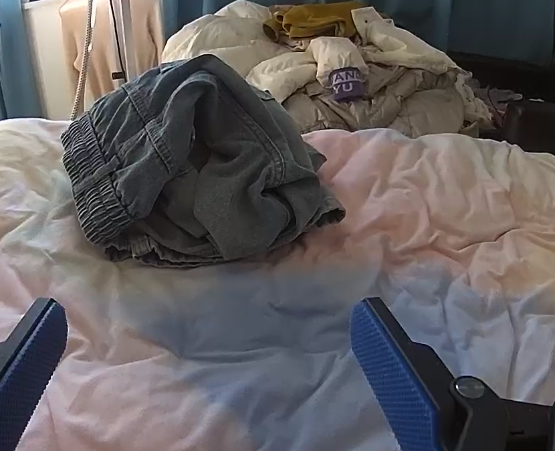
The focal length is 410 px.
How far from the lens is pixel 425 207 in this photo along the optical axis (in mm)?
458

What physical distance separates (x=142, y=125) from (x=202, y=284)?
6.60 inches

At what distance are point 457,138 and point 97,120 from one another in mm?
529

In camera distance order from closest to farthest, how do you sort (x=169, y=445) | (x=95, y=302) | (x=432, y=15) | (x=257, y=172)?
(x=169, y=445) < (x=95, y=302) < (x=257, y=172) < (x=432, y=15)

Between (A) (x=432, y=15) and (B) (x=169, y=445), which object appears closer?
(B) (x=169, y=445)

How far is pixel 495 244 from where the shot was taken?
0.428m

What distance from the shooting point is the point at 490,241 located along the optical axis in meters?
0.440

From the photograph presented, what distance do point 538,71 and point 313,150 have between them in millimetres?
1521

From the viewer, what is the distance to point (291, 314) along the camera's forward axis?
1.106ft

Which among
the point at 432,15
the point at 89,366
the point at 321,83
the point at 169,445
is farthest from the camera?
the point at 432,15

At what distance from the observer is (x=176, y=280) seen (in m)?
0.362

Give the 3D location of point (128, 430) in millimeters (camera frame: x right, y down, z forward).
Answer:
(-89, 134, 228)

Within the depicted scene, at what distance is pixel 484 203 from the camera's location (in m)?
0.478

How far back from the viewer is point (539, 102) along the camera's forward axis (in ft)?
2.896

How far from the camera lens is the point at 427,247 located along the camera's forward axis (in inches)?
16.35

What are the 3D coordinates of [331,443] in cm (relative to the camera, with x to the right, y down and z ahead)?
(4.1, 14.3, 24.2)

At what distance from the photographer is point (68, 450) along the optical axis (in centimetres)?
20.8

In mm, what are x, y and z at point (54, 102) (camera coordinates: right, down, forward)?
(-954, -527, 1528)

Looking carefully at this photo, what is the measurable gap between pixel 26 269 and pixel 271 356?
240mm

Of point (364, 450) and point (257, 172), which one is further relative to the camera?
point (257, 172)

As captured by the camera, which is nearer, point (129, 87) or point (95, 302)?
point (95, 302)

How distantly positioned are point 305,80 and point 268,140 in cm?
68.3

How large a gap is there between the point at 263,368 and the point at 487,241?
30.8cm
